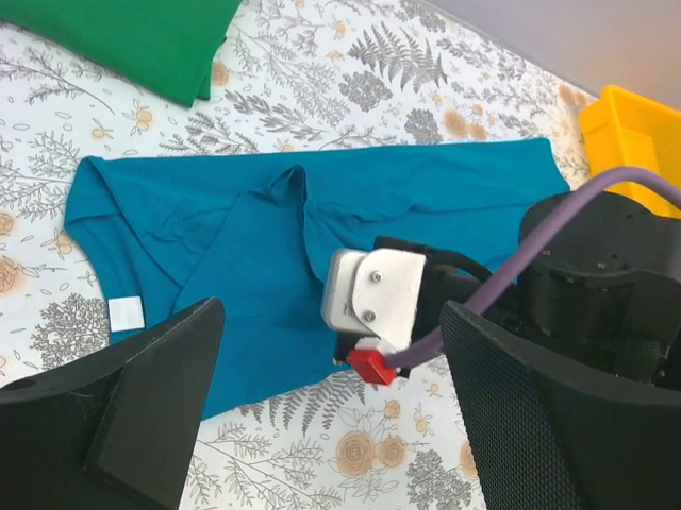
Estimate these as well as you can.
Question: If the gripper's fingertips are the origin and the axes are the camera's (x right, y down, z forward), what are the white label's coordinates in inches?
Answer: (-6.3, 1.1, 6.9)

